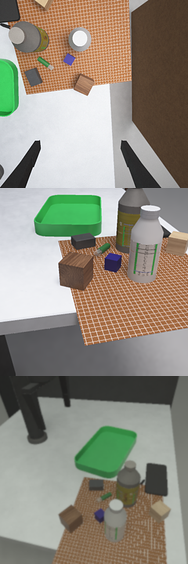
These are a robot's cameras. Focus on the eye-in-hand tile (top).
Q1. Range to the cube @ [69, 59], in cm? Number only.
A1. 40.4

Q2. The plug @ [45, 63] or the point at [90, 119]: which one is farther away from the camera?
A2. point at [90, 119]

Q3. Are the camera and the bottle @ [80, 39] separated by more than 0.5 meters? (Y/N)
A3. N.

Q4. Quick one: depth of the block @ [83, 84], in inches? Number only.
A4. 16.1

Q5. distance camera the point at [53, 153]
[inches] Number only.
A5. 20.5

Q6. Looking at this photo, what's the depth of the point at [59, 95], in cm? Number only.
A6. 46.0

